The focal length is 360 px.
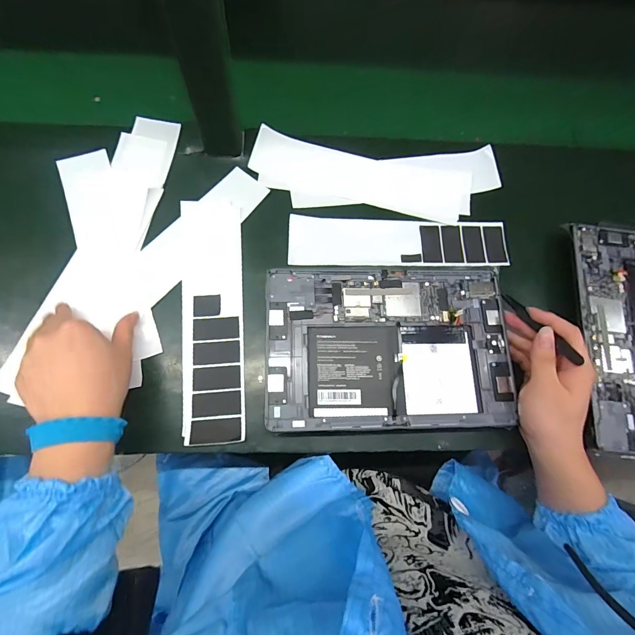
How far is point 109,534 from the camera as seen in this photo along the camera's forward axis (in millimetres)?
284

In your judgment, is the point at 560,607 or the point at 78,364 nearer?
the point at 560,607

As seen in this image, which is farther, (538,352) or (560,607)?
(538,352)

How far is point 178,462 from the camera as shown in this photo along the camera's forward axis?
1.735 feet

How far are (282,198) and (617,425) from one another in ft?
1.434

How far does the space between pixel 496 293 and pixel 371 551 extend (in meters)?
0.290

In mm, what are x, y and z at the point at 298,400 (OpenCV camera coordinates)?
(-18, 82, 354)

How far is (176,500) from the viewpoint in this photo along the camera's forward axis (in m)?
0.504

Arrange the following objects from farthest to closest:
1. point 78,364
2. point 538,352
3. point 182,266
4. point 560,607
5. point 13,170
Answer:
point 13,170
point 182,266
point 538,352
point 78,364
point 560,607

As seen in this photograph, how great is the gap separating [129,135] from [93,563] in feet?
1.477

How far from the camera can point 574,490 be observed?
1.068 ft

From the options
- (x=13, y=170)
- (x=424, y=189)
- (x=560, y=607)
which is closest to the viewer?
(x=560, y=607)

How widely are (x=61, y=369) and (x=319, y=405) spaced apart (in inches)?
8.76

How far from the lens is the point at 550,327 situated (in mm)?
345

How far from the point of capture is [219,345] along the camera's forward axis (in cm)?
38.7

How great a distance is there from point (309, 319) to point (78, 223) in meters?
0.290

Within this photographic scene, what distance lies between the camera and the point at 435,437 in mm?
382

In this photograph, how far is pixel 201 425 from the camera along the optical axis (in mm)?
362

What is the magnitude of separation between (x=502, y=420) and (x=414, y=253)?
206 millimetres

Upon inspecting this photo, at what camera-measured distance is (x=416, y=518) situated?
33.4 centimetres

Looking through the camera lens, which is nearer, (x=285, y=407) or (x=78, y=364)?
(x=78, y=364)

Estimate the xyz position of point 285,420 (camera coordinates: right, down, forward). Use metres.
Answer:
(-0.031, 0.100, 0.347)

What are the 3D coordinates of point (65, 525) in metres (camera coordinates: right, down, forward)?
(-0.178, 0.147, 0.252)
